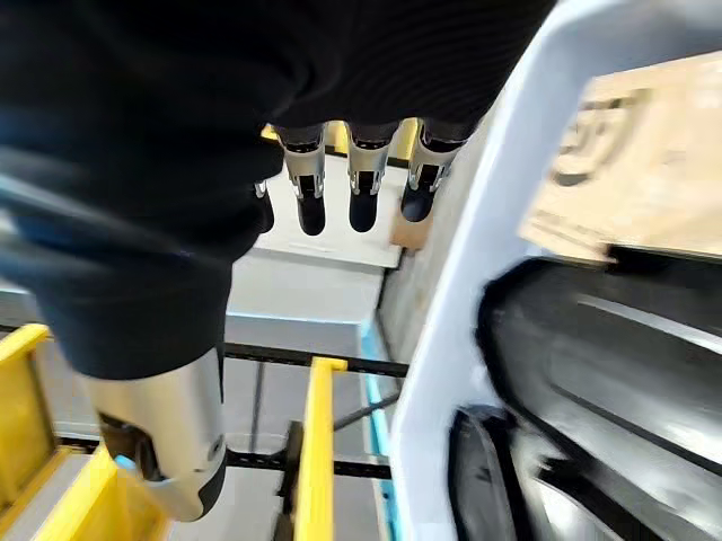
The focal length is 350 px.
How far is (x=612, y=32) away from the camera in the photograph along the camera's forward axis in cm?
23.7

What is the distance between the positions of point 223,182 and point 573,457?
30.8 cm

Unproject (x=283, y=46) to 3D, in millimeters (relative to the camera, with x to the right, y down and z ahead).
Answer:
(-9, -37, 55)

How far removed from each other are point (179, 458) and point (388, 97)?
89 millimetres

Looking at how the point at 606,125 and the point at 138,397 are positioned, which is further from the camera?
the point at 606,125

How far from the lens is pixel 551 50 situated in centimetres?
28.4

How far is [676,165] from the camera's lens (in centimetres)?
20.4

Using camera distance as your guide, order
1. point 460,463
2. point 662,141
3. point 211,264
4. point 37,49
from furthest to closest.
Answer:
point 460,463 > point 662,141 > point 211,264 > point 37,49

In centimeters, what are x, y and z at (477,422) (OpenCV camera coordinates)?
(14.5, 14.5, 38.7)

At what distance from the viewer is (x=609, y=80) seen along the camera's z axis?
0.25 meters

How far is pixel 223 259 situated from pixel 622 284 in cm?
26.9

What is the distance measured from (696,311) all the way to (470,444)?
0.867 feet

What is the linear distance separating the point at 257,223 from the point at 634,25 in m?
0.29

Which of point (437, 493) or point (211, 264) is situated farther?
point (437, 493)

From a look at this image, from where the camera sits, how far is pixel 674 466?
0.19 meters

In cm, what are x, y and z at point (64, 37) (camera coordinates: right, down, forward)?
(-3.2, -2.9, 4.0)

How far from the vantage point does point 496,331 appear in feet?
1.15

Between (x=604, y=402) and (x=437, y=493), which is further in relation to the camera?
(x=437, y=493)

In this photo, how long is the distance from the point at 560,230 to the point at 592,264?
4.2 centimetres

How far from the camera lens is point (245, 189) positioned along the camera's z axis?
0.06 metres

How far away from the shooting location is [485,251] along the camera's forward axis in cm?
38.9

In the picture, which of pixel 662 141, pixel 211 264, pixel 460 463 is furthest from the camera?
pixel 460 463

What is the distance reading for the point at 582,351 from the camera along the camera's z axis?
26.0 cm
